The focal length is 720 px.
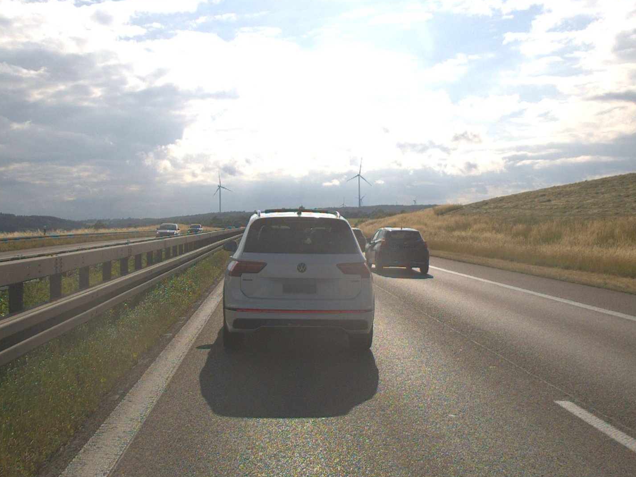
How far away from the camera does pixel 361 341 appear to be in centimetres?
834

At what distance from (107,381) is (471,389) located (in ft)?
11.4

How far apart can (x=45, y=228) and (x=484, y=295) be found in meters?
41.9

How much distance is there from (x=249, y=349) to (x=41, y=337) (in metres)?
2.58

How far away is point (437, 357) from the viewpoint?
8.49 m

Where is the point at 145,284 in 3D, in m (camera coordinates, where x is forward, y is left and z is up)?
(11.53, 2.78, -0.71)

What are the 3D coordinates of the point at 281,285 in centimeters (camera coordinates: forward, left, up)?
(769, 39, -48)

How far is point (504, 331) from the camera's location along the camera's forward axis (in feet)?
35.0

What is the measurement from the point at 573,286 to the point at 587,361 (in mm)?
12541

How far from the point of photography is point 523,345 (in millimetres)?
9530

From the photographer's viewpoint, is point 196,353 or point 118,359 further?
point 196,353

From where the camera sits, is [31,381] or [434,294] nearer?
[31,381]

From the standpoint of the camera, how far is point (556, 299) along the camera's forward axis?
52.3 feet

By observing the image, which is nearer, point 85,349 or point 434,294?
point 85,349

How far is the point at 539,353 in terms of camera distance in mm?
8895

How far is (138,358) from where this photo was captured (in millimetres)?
8035

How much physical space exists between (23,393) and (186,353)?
3268 mm

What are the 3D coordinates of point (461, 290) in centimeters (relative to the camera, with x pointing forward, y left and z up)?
(1775, -348, -120)

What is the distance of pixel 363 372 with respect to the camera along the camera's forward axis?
24.8 feet

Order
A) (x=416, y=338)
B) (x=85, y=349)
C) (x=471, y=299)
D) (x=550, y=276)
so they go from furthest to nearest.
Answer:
(x=550, y=276) > (x=471, y=299) > (x=416, y=338) > (x=85, y=349)

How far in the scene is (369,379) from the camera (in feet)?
25.0

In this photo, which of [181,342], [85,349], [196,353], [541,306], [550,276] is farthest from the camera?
[550,276]

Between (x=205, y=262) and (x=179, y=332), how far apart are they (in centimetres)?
1146
